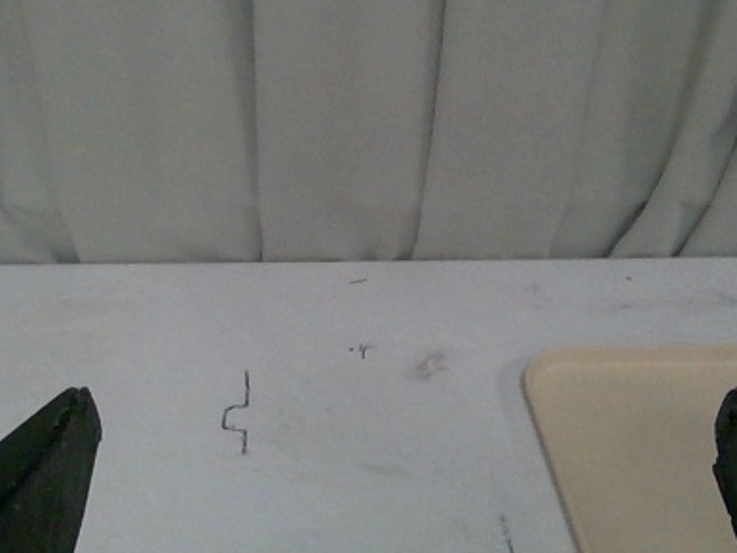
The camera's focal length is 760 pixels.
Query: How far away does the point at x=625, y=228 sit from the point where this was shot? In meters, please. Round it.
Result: About 0.61 meters
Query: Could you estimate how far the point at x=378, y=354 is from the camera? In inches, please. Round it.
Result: About 20 inches
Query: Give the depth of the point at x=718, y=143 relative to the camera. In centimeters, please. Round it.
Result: About 55 centimeters
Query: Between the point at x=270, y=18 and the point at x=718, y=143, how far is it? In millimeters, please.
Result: About 332 millimeters
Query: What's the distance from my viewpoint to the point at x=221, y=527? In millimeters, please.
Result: About 395 millimeters
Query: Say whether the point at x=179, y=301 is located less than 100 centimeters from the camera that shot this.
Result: Yes
